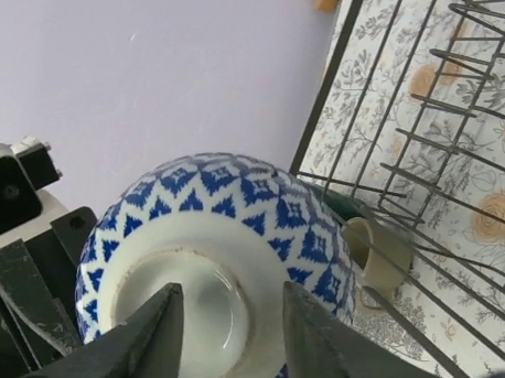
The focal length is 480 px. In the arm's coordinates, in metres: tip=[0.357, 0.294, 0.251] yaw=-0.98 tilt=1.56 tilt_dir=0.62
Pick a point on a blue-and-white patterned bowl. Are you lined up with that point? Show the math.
Blue-and-white patterned bowl: pixel (218, 227)
Spot straight below the gripper: (232, 291)
Error right in the image ≈ 0.008 m, after correcting for the viewing angle (in raw pixels, the point is left of the landing spot)
Error up in the image ≈ 0.016 m
Image right, in the arm's axes = (cos(yaw), sin(yaw)) = (cos(-0.98), sin(-0.98)) = (0.557, -0.830)
Image up, in the arm's axes = (-sin(yaw), cos(yaw)) = (0.830, 0.557)
Move = error right × image right + error up × image up = 0.008 × (0.557, -0.830) + 0.016 × (0.830, 0.557) = (0.018, 0.002) m
Goal = tip + move = (0.357, 0.294) + (0.018, 0.002) = (0.375, 0.296) m
Distance to move = √(0.018² + 0.002²) = 0.018 m
Lined up (within 0.02 m)? 0.018 < 0.02, so yes
